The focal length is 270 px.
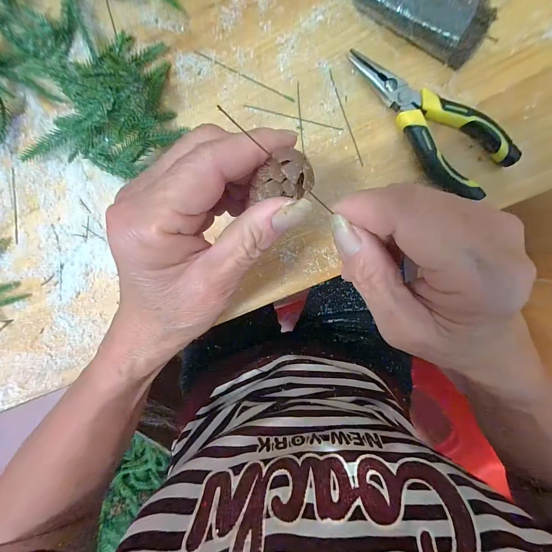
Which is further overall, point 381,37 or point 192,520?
point 381,37

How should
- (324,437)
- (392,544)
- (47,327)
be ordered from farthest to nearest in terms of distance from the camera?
(47,327), (324,437), (392,544)

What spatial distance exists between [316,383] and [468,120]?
291mm

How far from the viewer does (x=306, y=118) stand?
0.781ft

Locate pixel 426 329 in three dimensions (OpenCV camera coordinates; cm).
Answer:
(6.6, 2.4, 11.7)

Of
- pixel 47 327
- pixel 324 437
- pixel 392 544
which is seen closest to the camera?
pixel 392 544

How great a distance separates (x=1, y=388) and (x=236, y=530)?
0.281 m

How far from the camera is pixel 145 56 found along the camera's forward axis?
0.241 meters

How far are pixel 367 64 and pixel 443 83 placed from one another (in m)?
0.070

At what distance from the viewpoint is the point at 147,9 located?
9.49 inches

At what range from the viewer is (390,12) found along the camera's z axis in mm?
214

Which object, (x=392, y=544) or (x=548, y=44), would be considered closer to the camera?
(x=392, y=544)

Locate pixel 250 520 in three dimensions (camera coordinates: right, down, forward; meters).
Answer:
(-0.016, 0.153, 0.166)

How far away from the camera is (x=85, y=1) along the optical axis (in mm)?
243

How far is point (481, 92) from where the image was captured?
0.746 ft

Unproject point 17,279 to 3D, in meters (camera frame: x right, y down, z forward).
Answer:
(-0.254, 0.004, 0.261)

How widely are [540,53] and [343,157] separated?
0.180m

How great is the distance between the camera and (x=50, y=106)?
0.815 ft

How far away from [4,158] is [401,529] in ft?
1.481

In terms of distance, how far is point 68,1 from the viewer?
0.231 m

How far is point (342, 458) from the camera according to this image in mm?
207

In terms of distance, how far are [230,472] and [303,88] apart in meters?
0.321

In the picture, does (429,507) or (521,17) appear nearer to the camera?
(429,507)
